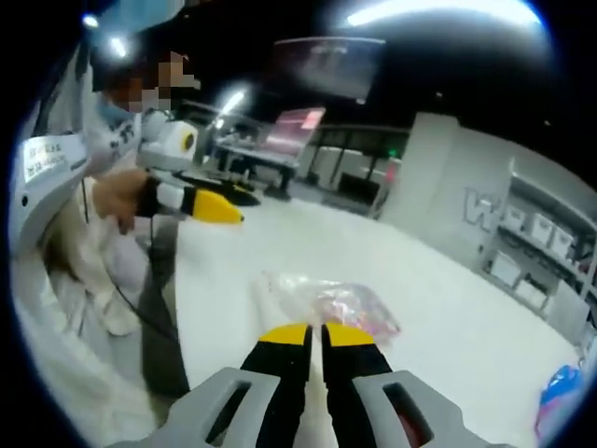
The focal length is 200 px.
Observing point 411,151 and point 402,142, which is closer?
point 411,151

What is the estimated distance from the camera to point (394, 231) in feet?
3.39

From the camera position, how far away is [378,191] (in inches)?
117.10

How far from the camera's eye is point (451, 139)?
218.1cm

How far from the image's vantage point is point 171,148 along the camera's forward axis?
0.18 meters

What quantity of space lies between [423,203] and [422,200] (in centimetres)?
6.0

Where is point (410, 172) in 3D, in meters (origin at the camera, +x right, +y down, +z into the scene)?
(1.541, -0.917, 2.681)

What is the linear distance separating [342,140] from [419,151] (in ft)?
6.58

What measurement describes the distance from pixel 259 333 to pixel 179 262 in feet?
0.35

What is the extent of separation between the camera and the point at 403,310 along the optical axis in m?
0.23

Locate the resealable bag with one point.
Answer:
(327, 301)

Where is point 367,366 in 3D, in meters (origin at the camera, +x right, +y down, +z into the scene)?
(0.022, 0.052, 0.061)

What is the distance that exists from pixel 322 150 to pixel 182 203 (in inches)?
186.78

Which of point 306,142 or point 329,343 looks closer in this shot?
point 329,343

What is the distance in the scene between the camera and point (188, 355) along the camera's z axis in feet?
0.27

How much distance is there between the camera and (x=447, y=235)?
232.9 centimetres

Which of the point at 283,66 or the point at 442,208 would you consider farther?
the point at 442,208

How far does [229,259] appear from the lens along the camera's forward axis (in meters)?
0.20
